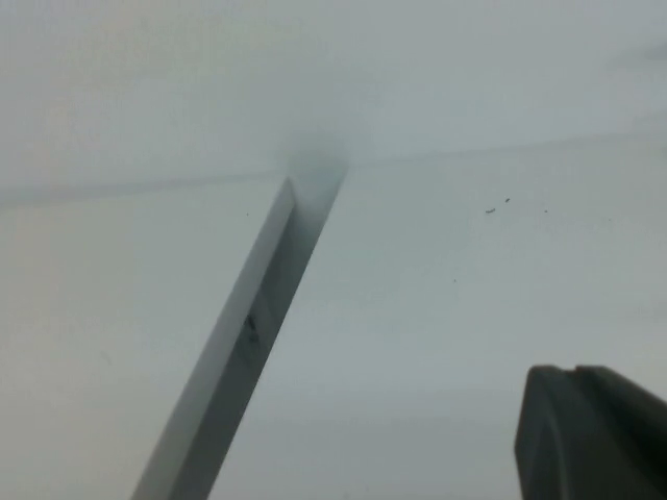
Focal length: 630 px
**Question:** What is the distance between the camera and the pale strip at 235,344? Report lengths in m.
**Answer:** 0.468 meters.

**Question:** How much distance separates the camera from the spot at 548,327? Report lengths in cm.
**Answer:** 37.9 centimeters.

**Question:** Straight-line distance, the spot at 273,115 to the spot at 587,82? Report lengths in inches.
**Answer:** 10.6 inches.

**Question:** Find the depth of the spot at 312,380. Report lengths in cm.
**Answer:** 38.9 centimeters.

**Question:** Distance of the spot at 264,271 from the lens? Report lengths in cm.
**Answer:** 53.4 centimeters.

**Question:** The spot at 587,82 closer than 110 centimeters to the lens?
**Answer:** Yep.

